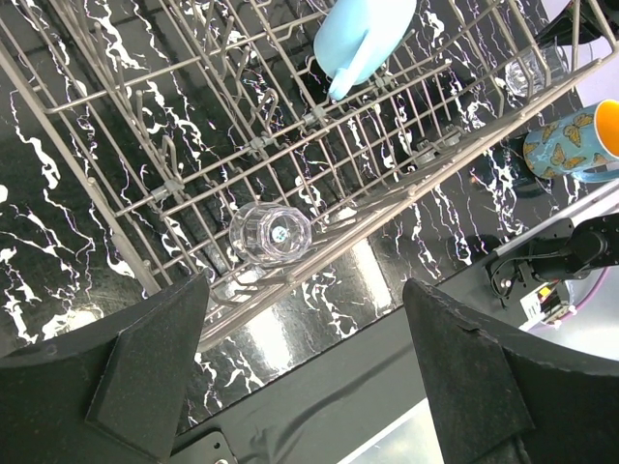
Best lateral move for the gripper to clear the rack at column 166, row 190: right.
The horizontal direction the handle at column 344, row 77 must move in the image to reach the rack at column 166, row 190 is left.
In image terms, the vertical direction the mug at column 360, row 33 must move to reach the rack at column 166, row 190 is down.
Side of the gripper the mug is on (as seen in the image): right
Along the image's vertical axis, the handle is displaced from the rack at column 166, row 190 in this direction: up.
